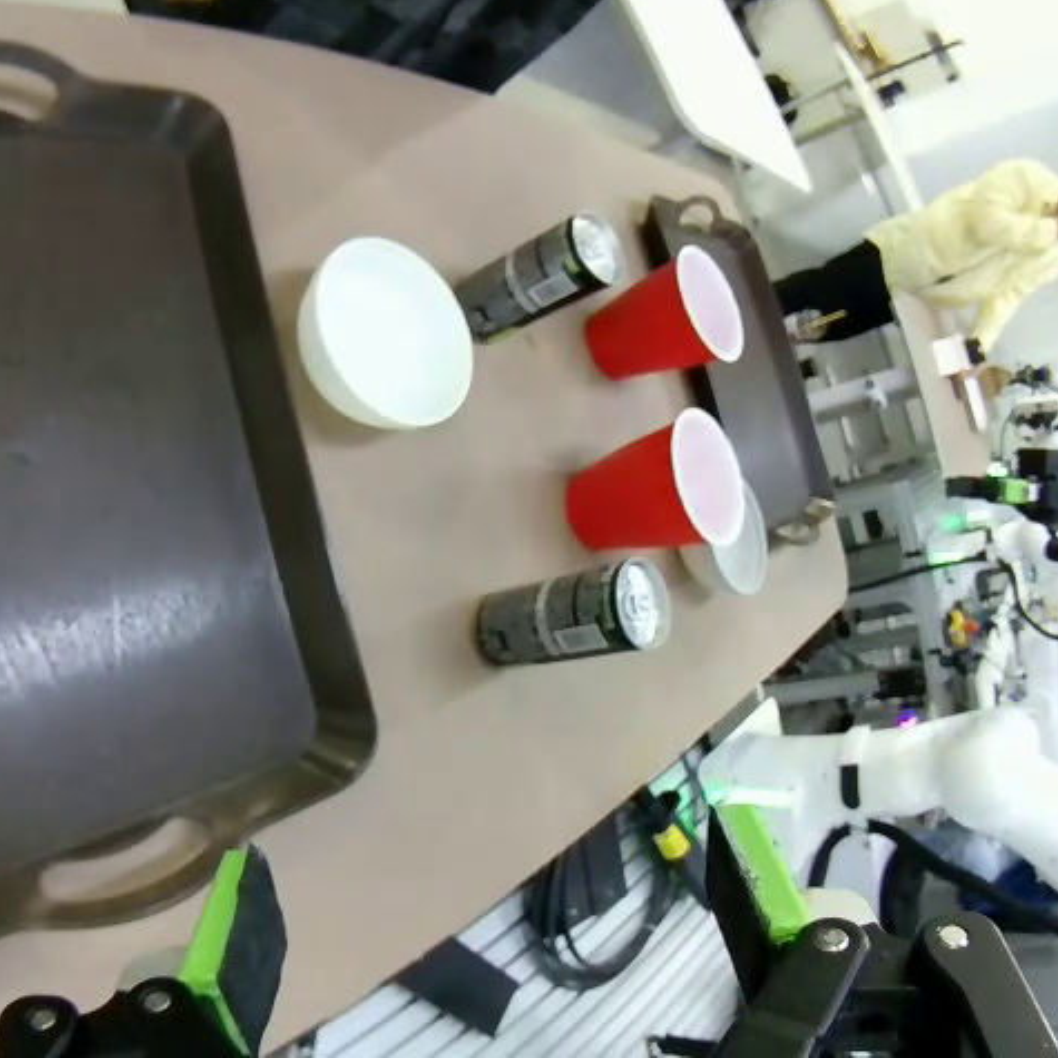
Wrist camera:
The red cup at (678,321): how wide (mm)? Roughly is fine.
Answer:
Around 81 millimeters
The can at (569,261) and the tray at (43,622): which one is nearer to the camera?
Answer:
The tray
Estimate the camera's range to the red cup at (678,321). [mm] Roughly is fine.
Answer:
Around 595 millimeters
